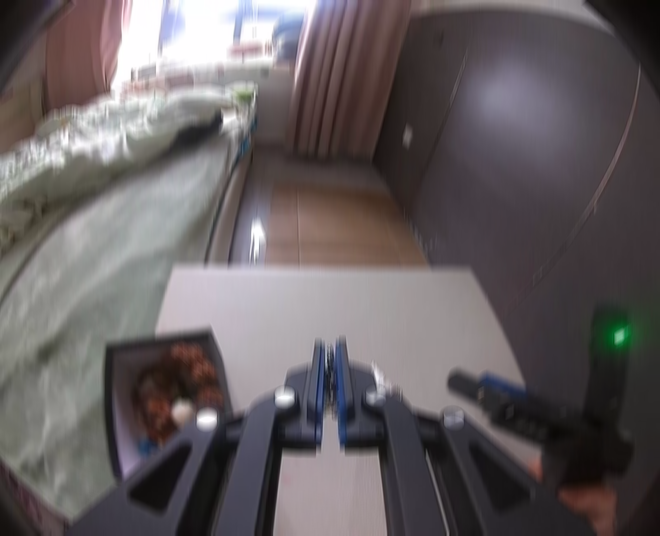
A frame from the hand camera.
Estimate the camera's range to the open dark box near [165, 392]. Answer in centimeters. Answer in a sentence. The depth is 15.4cm.
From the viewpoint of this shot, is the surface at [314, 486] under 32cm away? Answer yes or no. yes
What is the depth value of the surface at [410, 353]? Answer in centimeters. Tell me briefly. 26.2cm or so.
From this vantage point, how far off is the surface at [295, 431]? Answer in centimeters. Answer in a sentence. The surface at [295, 431] sits about 6.5cm away.
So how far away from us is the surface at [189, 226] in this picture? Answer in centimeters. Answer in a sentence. That's 35.8cm.
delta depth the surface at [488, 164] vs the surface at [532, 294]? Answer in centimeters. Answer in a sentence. Depth difference is 13.0cm.
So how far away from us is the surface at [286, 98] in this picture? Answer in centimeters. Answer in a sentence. The camera is 125.8cm from the surface at [286, 98].
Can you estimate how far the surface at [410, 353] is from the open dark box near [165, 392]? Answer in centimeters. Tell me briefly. Best guess: 24.2cm.
